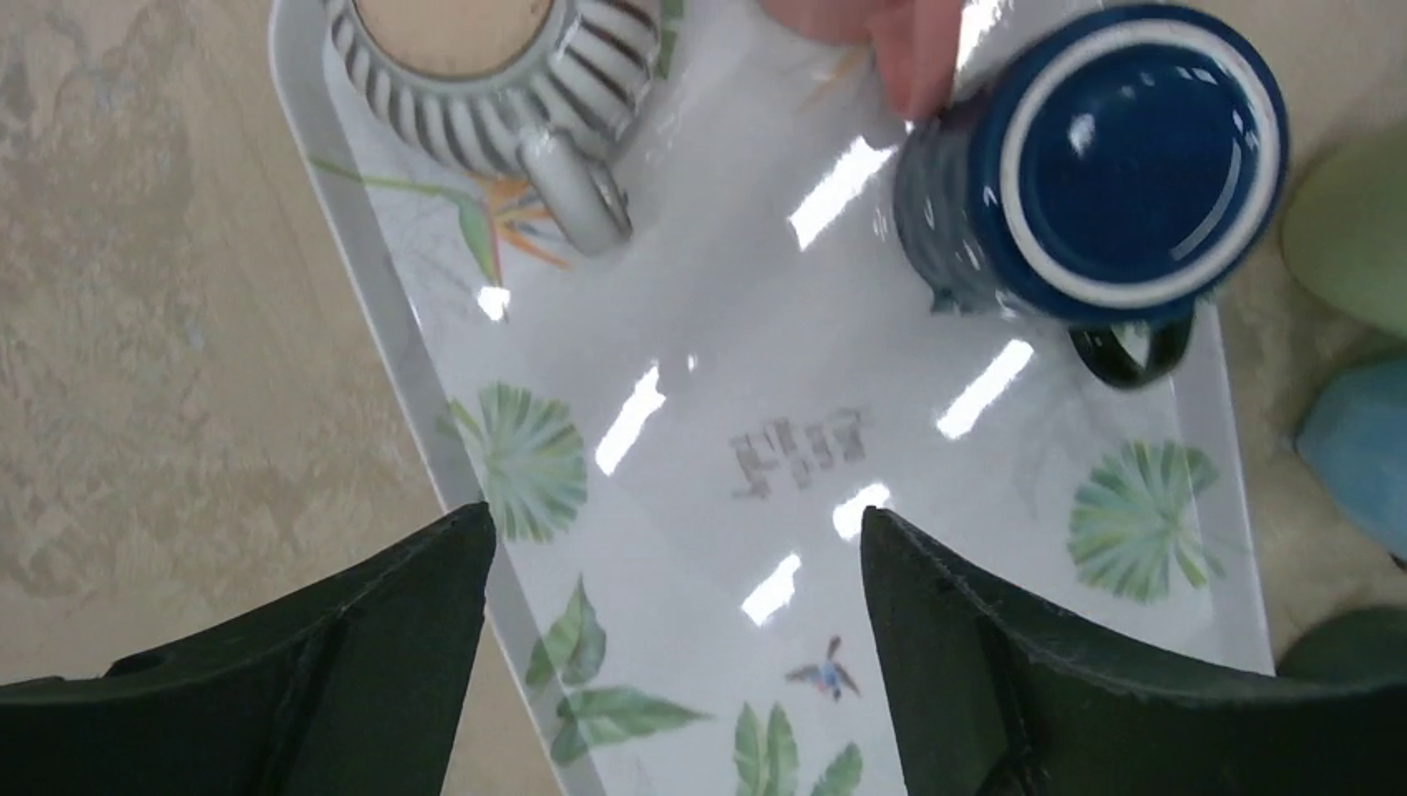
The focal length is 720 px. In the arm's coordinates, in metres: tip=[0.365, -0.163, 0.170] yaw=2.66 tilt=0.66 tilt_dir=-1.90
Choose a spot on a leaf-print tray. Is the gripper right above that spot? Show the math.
Leaf-print tray: pixel (710, 388)
Going straight down, the gripper lands at: (731, 398)
Offset right in the picture ≈ -0.008 m
Offset up in the picture ≈ 0.005 m
Picture right, in the arm's axes = (cos(yaw), sin(yaw)) = (cos(2.66), sin(2.66)) = (-0.886, 0.463)
Picture up, in the arm's axes = (-sin(yaw), cos(yaw)) = (-0.463, -0.886)
Move = offset right × picture right + offset up × picture up = -0.008 × (-0.886, 0.463) + 0.005 × (-0.463, -0.886) = (0.005, -0.008) m
New position = tip + move = (0.365, -0.163) + (0.005, -0.008) = (0.370, -0.171) m
Length of the move = √(0.005² + (-0.008)²) = 0.009 m
Lined up (within 0.02 m)? 0.009 < 0.02, so yes
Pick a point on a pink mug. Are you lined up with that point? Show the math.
Pink mug: pixel (911, 48)
Going straight down, the gripper lands at: (731, 398)
Offset right in the picture ≈ 0.056 m
Offset up in the picture ≈ 0.116 m
Picture right, in the arm's axes = (cos(yaw), sin(yaw)) = (cos(2.66), sin(2.66)) = (-0.886, 0.463)
Picture up, in the arm's axes = (-sin(yaw), cos(yaw)) = (-0.463, -0.886)
Move = offset right × picture right + offset up × picture up = 0.056 × (-0.886, 0.463) + 0.116 × (-0.463, -0.886) = (-0.103, -0.077) m
New position = tip + move = (0.365, -0.163) + (-0.103, -0.077) = (0.262, -0.240) m
Length of the move = √((-0.103)² + (-0.077)²) = 0.129 m
Lined up (within 0.02 m)? 0.129 ≥ 0.02, so no
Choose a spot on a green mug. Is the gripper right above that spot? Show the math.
Green mug: pixel (1346, 216)
Going straight down, the gripper lands at: (731, 398)
Offset right in the picture ≈ 0.204 m
Offset up in the picture ≈ 0.072 m
Picture right, in the arm's axes = (cos(yaw), sin(yaw)) = (cos(2.66), sin(2.66)) = (-0.886, 0.463)
Picture up, in the arm's axes = (-sin(yaw), cos(yaw)) = (-0.463, -0.886)
Move = offset right × picture right + offset up × picture up = 0.204 × (-0.886, 0.463) + 0.072 × (-0.463, -0.886) = (-0.214, 0.031) m
New position = tip + move = (0.365, -0.163) + (-0.214, 0.031) = (0.151, -0.132) m
Length of the move = √((-0.214)² + 0.031²) = 0.216 m
Lined up (within 0.02 m)? 0.216 ≥ 0.02, so no
